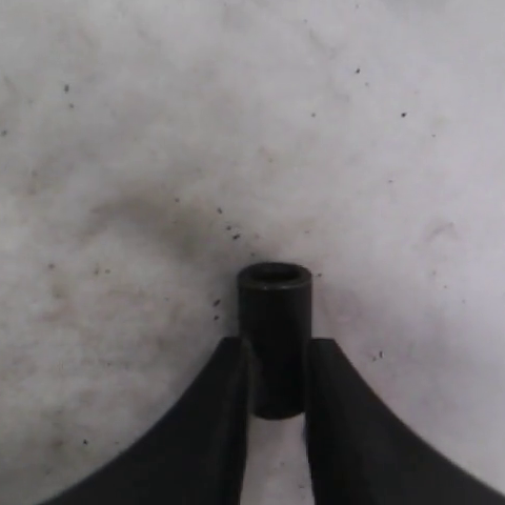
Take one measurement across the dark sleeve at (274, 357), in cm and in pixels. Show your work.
Physical size ≈ 3.7 cm
Opposite edges: (274, 262), (274, 419)
Apparent size = 419 - 262 = 157 px
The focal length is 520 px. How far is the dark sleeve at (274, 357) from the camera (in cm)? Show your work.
Distance from the camera = focal length * physical size / apparent size = 520 * 3.7 / 157 = 12.3 cm
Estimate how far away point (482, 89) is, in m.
0.153
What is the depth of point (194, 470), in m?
0.067
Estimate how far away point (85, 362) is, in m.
0.117
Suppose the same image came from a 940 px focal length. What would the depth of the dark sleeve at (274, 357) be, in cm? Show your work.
Distance from the camera = focal length * physical size / apparent size = 940 * 3.7 / 157 = 22.2 cm
